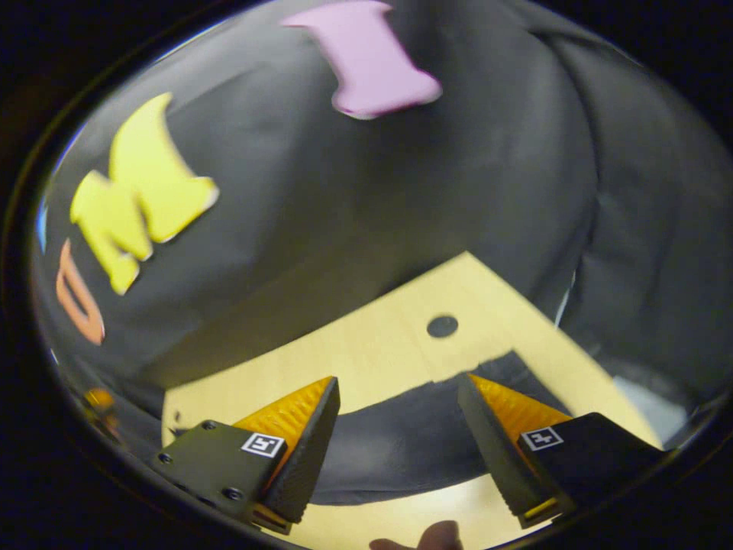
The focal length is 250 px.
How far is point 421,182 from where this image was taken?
1.158 ft

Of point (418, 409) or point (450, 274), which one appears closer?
point (418, 409)

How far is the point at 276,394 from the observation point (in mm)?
381

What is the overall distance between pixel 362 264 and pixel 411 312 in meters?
0.13

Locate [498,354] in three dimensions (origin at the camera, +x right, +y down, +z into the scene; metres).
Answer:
(0.174, 0.121, 0.274)

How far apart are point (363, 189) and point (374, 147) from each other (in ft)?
0.24

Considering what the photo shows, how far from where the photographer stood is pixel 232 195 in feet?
0.99

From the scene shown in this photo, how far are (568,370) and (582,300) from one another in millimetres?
557

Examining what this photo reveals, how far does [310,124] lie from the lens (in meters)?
0.27

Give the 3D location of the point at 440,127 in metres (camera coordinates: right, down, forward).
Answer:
(0.106, -0.261, 0.299)

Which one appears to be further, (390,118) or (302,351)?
(302,351)

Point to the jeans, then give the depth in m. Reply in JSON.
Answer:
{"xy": [401, 443], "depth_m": 0.229}

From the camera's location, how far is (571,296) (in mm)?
590

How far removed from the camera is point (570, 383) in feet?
0.61

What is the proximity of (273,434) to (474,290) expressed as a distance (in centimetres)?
38.4

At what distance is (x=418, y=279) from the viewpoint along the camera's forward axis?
47.2 centimetres

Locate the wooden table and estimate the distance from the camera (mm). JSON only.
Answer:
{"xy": [379, 351], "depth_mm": 371}

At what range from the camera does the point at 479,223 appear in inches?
16.49
